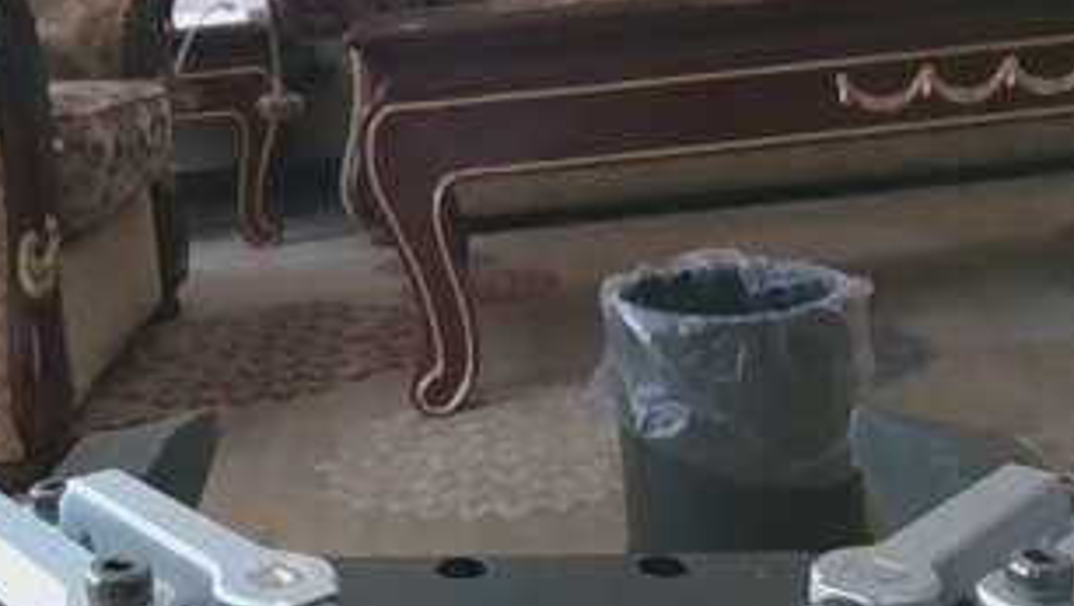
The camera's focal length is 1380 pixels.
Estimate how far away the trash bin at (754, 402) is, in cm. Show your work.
Physical size: about 19.5 cm
Edge pixels: (617, 402), (851, 402)
Size in the image = 851 - 617 = 234 px
Distance = focal length * physical size / size in the image = 1380 * 19.5 / 234 = 115.0 cm
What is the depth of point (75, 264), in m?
1.85
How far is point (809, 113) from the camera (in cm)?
174.8
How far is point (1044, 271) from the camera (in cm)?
218.9
